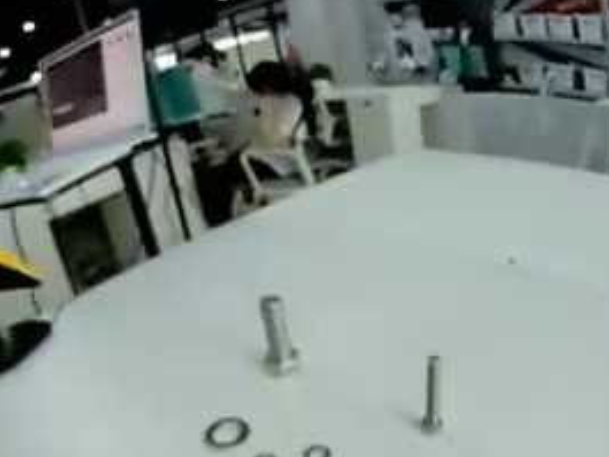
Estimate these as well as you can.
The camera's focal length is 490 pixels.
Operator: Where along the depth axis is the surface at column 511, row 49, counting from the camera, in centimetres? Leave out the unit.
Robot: 410.7
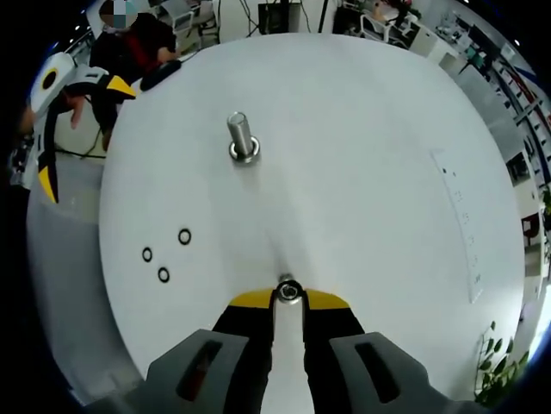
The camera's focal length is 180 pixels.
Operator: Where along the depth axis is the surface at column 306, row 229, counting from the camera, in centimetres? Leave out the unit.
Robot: 18.9
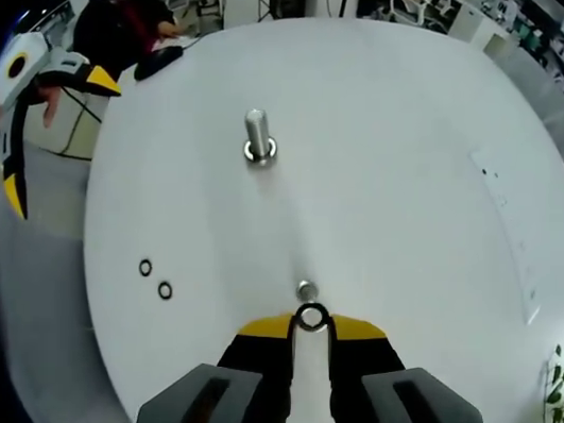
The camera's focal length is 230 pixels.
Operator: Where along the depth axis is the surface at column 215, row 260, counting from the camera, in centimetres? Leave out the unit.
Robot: 20.8
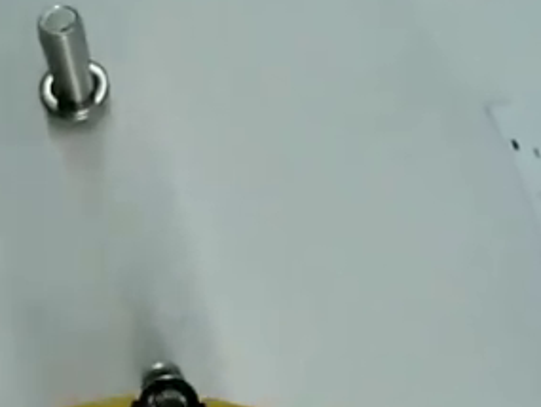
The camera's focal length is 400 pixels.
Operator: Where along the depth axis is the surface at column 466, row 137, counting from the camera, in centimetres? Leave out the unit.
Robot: 26.8
